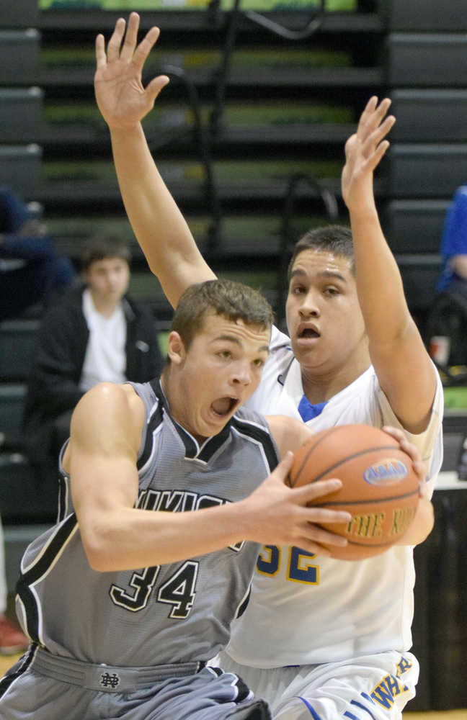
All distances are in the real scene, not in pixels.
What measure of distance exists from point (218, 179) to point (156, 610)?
10.6 metres

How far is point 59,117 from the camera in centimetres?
1516

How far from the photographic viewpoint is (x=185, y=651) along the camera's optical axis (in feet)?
16.2

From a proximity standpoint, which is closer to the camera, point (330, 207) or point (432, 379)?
point (432, 379)

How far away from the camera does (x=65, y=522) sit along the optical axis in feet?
16.3

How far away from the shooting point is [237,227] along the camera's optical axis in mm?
15297

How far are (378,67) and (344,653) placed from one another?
10.1 meters

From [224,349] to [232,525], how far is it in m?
0.84

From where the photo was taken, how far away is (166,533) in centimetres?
420

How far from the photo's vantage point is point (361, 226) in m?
5.06

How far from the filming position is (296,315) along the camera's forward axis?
590cm

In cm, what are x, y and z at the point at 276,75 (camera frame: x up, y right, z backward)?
(211, 32, -1496)

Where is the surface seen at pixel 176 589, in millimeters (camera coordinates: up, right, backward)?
(-562, -138, -4949)

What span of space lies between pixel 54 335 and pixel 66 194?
3.23 meters

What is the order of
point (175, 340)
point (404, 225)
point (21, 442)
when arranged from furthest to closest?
point (404, 225), point (21, 442), point (175, 340)

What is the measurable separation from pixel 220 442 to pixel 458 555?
3.69 m

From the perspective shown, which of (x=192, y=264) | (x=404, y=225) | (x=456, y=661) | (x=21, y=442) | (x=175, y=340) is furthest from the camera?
(x=404, y=225)

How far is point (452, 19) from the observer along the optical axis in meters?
15.0

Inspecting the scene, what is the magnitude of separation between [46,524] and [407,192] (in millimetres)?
4198

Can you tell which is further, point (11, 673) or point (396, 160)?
point (396, 160)

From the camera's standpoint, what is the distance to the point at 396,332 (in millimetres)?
5172

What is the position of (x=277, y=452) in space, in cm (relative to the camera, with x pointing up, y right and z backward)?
(-24, 11, -531)

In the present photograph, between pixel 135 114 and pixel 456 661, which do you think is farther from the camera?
pixel 456 661
